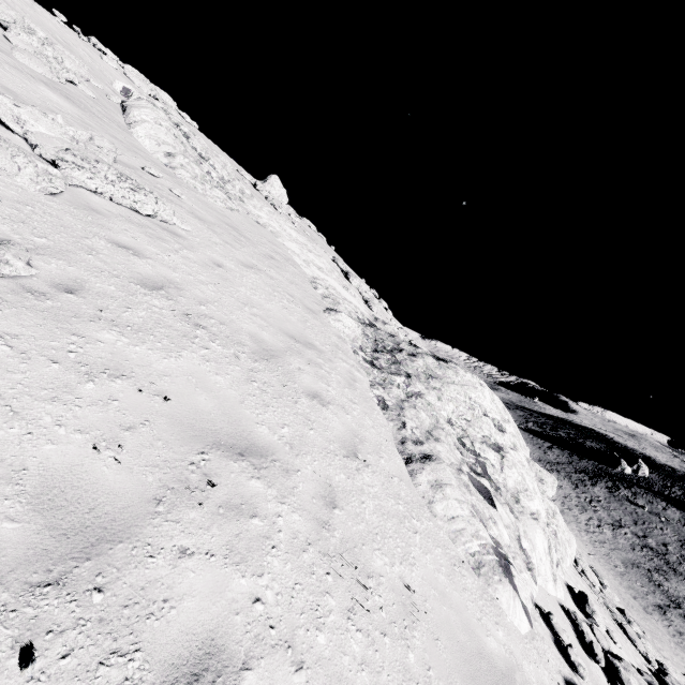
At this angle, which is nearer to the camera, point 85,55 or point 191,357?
point 191,357

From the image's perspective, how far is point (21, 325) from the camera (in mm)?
3457

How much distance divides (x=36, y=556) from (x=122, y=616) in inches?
26.3

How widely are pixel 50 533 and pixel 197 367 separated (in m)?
2.59

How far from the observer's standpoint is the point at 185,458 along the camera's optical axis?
3.47 m

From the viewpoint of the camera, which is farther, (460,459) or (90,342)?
(460,459)

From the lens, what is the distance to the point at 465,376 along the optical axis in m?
11.9

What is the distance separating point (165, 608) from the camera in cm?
240

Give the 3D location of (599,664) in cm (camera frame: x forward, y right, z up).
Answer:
(716, 538, -672)

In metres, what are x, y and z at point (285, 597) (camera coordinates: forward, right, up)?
(3.07, -0.51, -2.29)

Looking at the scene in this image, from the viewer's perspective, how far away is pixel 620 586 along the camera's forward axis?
27.2 metres

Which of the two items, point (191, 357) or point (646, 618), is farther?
point (646, 618)

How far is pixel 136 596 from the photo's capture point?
7.72ft

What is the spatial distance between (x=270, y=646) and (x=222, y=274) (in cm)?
701

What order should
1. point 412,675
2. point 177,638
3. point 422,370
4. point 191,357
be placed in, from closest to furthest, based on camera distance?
point 177,638 → point 412,675 → point 191,357 → point 422,370

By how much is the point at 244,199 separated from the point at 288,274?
7586 millimetres

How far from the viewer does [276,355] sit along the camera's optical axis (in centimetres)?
654

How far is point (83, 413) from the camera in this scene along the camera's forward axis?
10.3ft

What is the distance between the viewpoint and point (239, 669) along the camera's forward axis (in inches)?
95.8

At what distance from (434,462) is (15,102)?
11.1 meters

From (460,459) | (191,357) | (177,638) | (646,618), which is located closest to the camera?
(177,638)

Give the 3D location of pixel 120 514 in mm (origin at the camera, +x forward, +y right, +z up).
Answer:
(2688, -1741, -1348)

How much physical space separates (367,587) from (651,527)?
59122 mm
